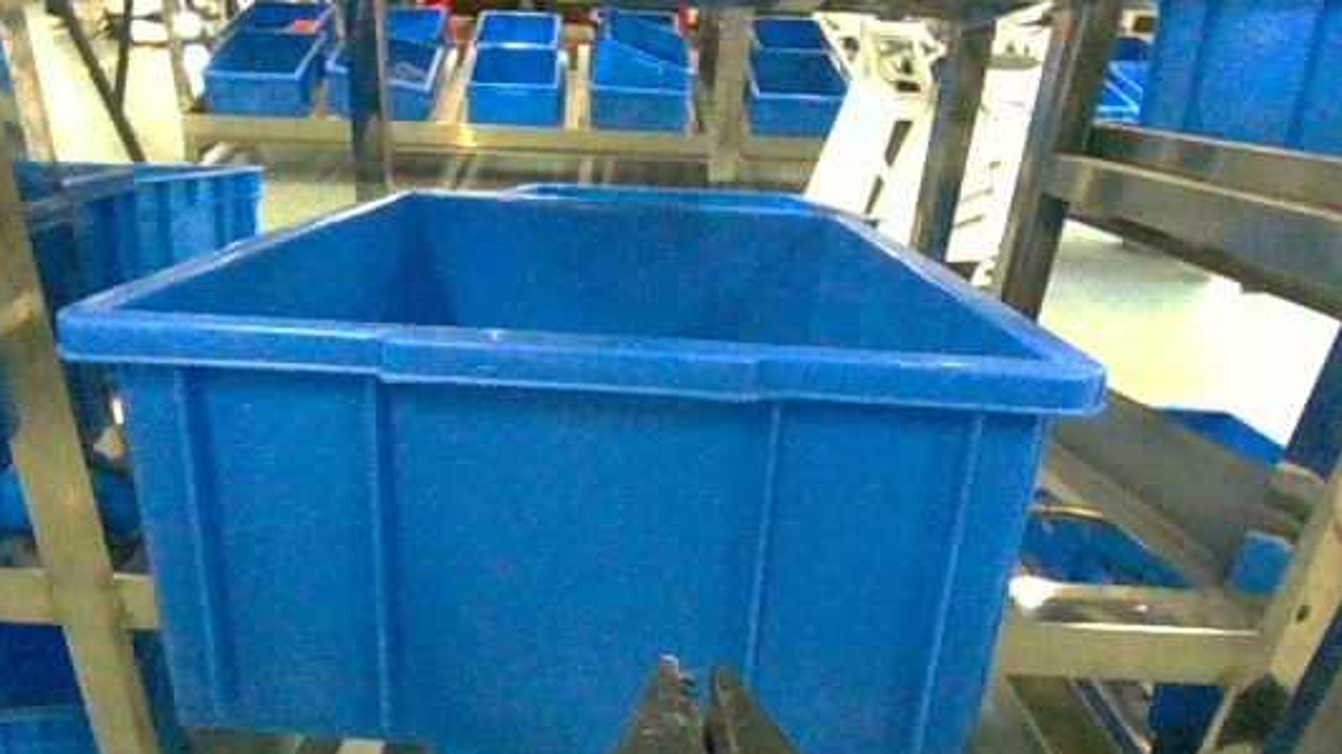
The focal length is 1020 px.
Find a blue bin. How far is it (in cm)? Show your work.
Pixel: (472, 450)
Edges: (131, 437), (1024, 503)
Size in the image = √((1024 − 131)² + (503 − 437)²) = 895 px
Actual size ≈ 31.0 cm
Distance from the camera = focal length × actual size / size in the image = 1020 × 31.0 / 895 = 35.3 cm
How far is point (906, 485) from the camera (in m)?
0.344
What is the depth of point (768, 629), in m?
0.370
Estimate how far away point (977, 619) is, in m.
0.366
